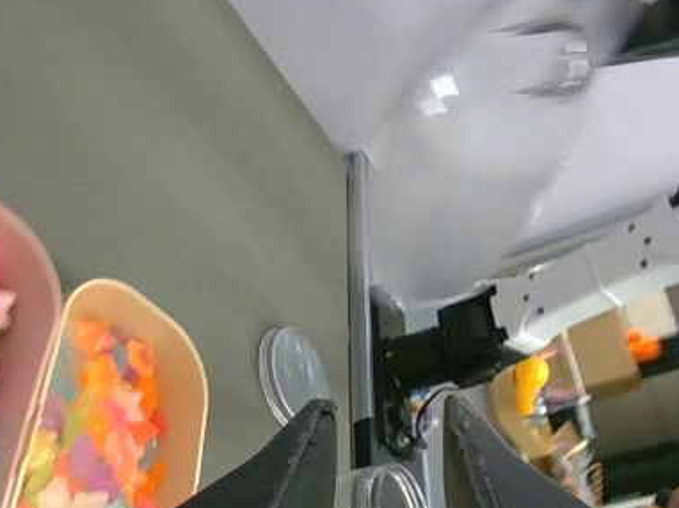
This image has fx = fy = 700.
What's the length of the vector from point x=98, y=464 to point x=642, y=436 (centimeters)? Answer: Around 437.5 centimeters
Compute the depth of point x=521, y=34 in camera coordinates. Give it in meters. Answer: Around 0.243 meters
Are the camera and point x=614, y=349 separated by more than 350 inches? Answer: No
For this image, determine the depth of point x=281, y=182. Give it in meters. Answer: Around 0.677 meters
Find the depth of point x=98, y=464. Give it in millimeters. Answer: Around 320 millimeters
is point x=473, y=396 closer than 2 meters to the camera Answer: Yes
